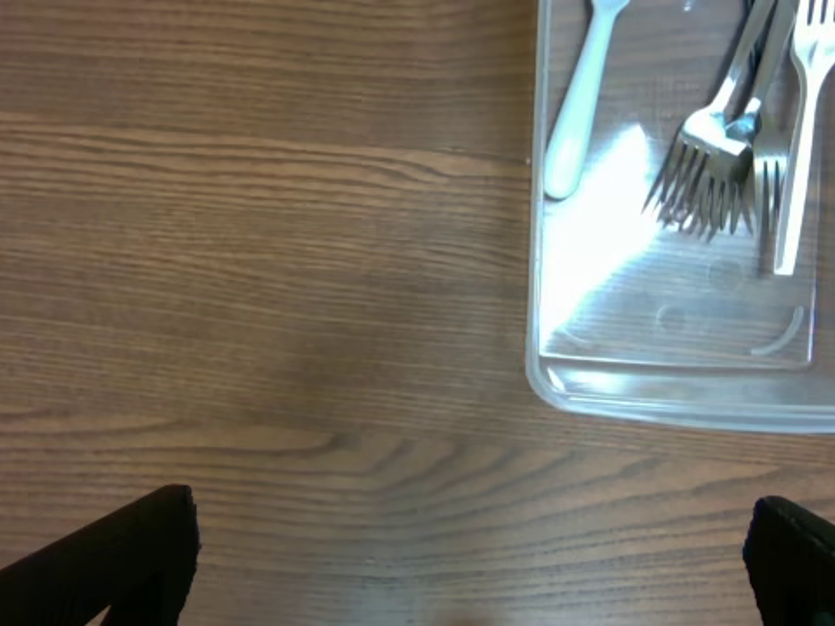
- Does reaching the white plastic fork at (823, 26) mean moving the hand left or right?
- right
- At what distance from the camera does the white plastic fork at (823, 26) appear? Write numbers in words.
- thirty centimetres
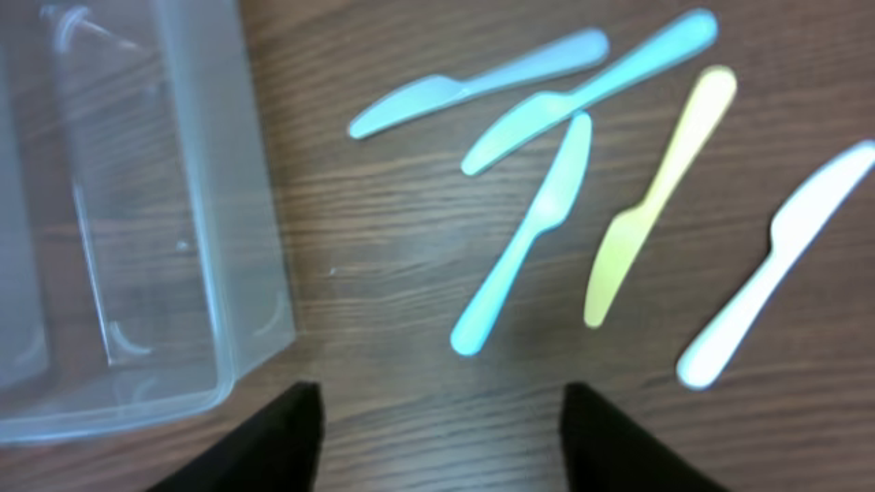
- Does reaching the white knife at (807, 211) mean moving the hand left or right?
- right
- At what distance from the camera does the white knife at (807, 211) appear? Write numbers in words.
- twenty-six centimetres
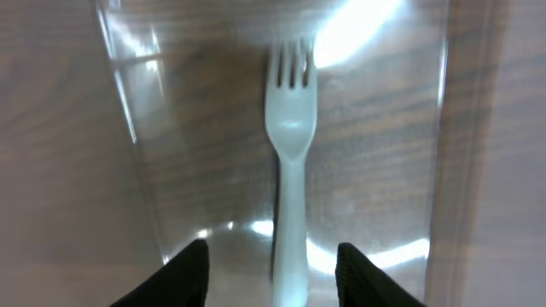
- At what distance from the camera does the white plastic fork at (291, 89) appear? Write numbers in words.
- fourteen centimetres
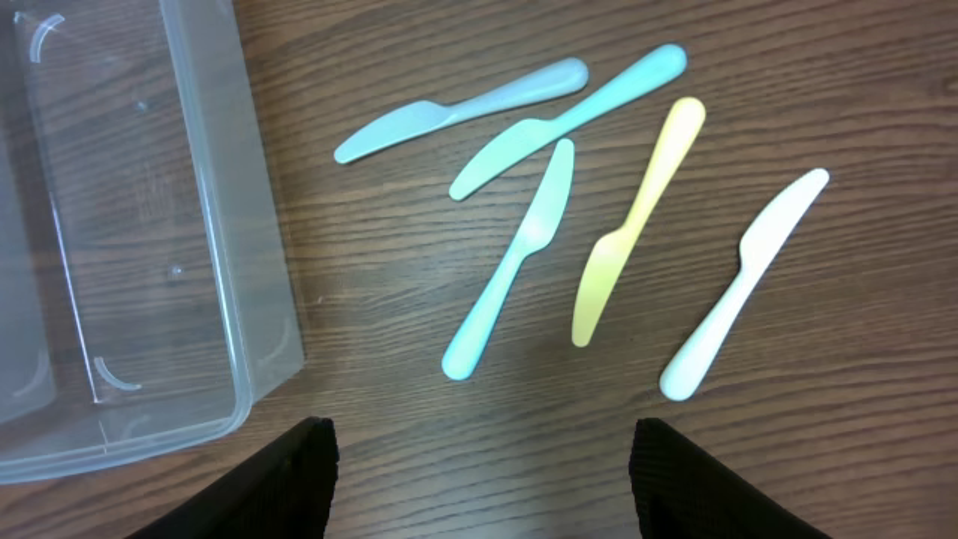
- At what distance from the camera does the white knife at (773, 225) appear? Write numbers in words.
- thirty-one centimetres
